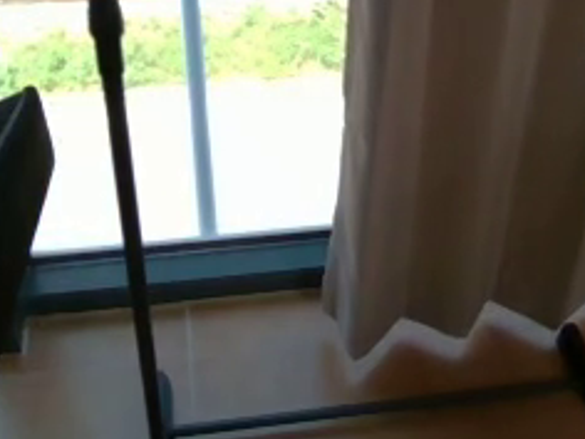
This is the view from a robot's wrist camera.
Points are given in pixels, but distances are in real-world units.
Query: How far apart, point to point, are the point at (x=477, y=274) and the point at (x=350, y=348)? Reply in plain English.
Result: About 0.3 metres.
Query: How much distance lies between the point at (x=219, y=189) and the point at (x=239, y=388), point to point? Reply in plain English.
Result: It's about 0.4 metres.
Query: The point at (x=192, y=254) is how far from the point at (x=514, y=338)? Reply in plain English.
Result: approx 0.6 metres
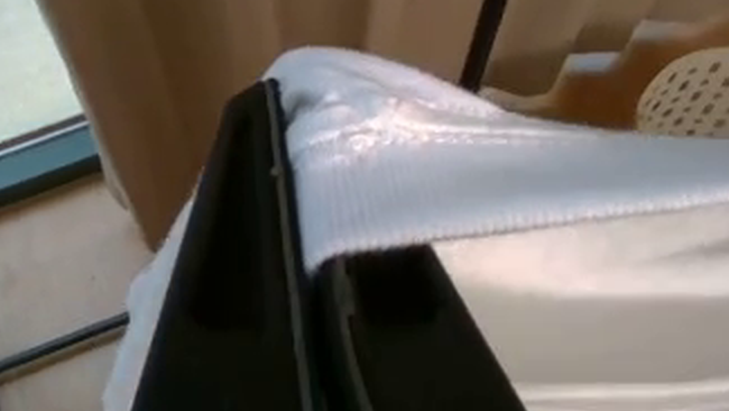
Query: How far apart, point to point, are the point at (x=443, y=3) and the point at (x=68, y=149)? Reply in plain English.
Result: About 0.7 metres.
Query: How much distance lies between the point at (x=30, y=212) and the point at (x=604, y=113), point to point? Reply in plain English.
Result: It's about 1.1 metres.
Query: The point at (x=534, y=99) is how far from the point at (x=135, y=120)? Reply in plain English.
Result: approx 0.8 metres
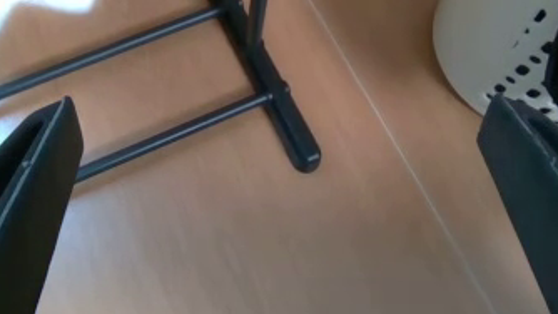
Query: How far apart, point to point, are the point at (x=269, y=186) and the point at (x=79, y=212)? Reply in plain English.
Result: About 0.3 metres.
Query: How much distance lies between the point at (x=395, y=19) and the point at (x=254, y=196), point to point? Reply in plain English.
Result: It's about 0.4 metres.
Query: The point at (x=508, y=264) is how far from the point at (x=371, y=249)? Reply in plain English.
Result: approx 0.2 metres
